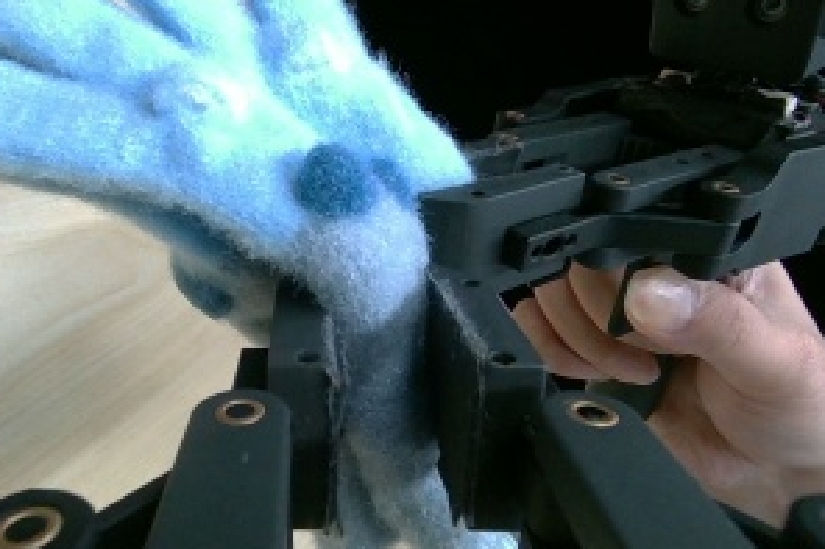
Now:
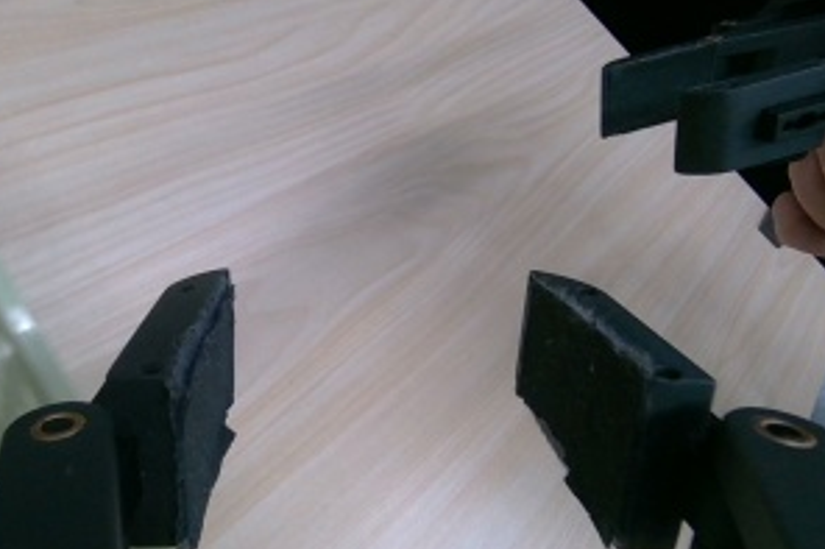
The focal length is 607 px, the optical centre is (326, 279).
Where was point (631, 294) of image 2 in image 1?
hidden
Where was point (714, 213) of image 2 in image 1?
hidden
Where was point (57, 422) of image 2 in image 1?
on the gripper
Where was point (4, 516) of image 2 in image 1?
on the gripper
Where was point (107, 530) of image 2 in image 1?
on the gripper
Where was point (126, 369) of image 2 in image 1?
on the gripper
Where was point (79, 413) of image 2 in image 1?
on the gripper
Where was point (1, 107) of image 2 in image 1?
out of view
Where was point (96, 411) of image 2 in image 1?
on the gripper
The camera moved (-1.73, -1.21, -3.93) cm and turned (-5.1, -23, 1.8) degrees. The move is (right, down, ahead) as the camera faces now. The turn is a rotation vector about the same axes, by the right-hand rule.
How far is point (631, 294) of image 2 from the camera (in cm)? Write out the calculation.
Match in image 1: hidden, so can't triangulate
Estimated depth: about 36.0 cm
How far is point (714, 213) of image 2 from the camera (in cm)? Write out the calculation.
Match in image 1: hidden, so can't triangulate
Estimated depth: about 44.3 cm
